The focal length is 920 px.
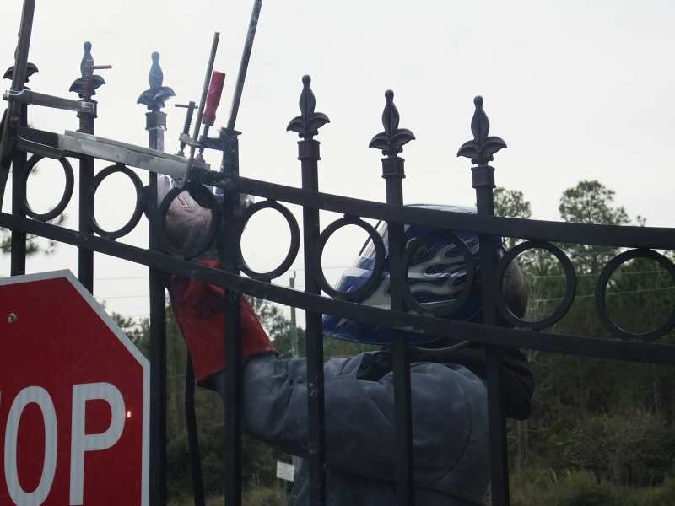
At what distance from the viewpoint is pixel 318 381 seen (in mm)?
1886

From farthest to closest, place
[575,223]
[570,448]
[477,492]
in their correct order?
[570,448], [477,492], [575,223]

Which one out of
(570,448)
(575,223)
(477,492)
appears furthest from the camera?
(570,448)

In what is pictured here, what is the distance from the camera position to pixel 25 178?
2.32 meters

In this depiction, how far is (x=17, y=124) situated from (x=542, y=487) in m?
28.1

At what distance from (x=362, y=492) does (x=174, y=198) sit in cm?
78

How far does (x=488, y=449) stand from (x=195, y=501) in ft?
2.41

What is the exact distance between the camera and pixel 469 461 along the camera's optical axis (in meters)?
1.96

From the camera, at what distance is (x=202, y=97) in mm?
1987

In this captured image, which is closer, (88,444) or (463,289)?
(463,289)

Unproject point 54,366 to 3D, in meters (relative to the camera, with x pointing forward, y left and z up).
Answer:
(2.21, 0.68, -0.27)

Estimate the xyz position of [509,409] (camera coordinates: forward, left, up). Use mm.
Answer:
(2057, -383, -349)

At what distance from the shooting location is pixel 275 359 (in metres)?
2.06

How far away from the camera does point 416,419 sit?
1934mm

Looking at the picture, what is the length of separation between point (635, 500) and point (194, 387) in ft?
85.3

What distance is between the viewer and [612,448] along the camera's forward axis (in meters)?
29.3

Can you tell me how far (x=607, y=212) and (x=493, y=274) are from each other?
31.4 meters

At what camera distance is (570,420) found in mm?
32438

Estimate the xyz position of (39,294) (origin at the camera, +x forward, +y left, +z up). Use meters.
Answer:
(2.27, 0.73, -0.10)

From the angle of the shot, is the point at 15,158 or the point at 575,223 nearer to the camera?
the point at 575,223

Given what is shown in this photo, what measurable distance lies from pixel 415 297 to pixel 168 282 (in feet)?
1.87

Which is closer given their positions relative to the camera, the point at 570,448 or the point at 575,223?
the point at 575,223

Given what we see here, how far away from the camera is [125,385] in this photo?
6.95 ft
